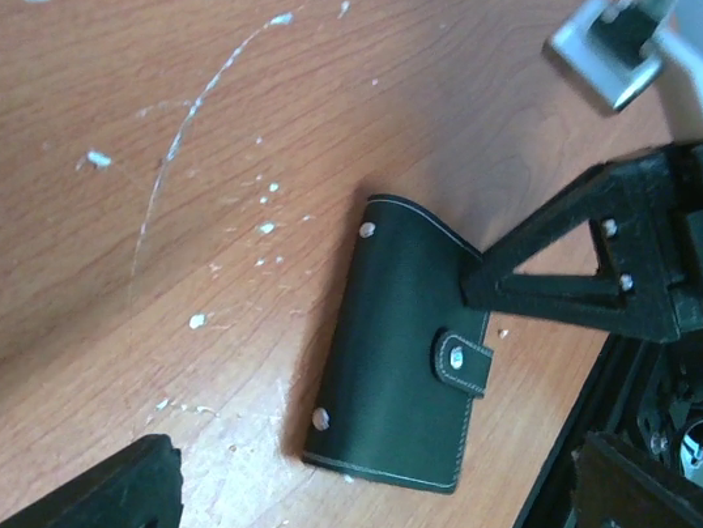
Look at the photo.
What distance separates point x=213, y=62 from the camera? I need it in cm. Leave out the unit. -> 17.7
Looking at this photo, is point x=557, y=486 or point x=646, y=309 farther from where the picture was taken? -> point x=557, y=486
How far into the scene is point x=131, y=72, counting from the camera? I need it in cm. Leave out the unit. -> 15.9
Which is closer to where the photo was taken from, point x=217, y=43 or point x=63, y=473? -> point x=63, y=473
